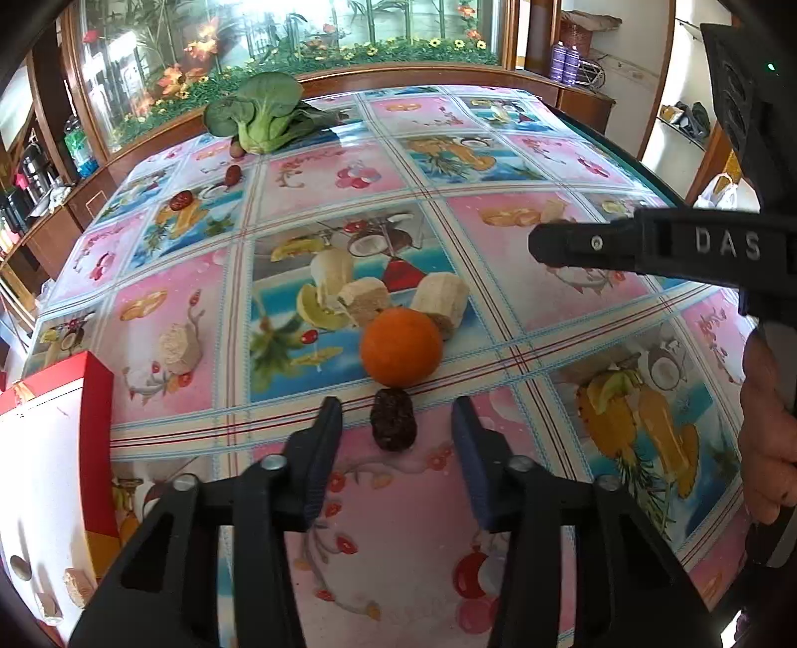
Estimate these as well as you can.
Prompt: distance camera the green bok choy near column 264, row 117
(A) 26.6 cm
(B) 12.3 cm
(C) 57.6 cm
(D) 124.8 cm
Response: (A) 26.6 cm

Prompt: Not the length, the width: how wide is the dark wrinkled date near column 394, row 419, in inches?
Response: 0.7 in

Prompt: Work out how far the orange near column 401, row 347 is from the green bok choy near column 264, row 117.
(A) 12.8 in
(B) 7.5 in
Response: (A) 12.8 in

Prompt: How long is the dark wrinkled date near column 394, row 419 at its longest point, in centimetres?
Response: 2.6 cm

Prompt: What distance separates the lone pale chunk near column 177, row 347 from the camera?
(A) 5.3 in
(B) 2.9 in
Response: (A) 5.3 in

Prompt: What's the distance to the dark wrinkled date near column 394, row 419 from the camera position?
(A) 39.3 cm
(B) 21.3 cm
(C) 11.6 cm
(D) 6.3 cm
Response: (C) 11.6 cm

